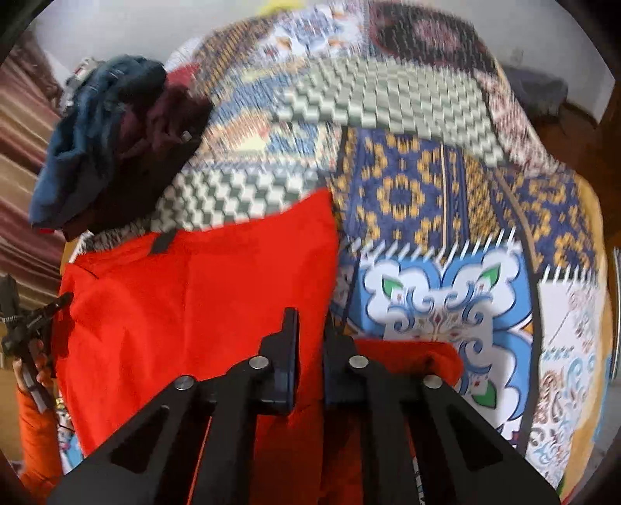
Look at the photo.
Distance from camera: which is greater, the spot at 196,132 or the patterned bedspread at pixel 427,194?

spot at 196,132

